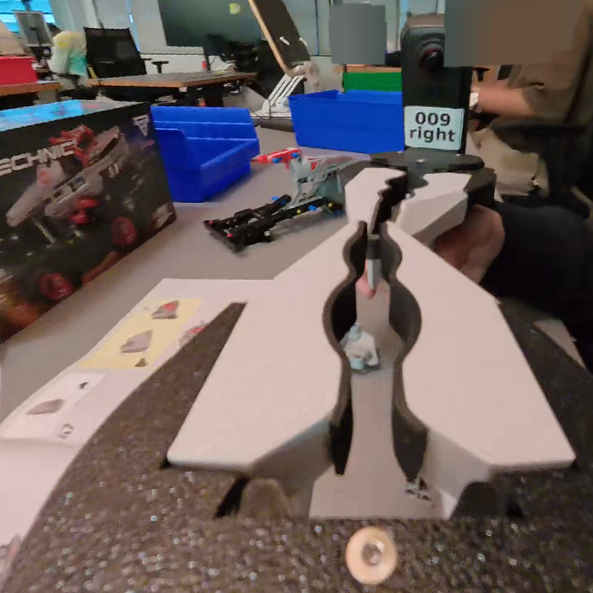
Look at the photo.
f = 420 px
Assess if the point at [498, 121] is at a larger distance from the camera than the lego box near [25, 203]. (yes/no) yes
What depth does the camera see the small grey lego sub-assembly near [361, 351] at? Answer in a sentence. That's 0.287 m.
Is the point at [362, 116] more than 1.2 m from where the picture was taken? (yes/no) no
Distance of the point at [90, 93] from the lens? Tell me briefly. Approximately 4.422 m.
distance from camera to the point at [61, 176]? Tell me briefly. Maybe 0.390 m.
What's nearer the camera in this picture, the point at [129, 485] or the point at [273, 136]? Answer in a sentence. Pretty sure it's the point at [129, 485].
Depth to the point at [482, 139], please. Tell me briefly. Maybe 1.167 m.
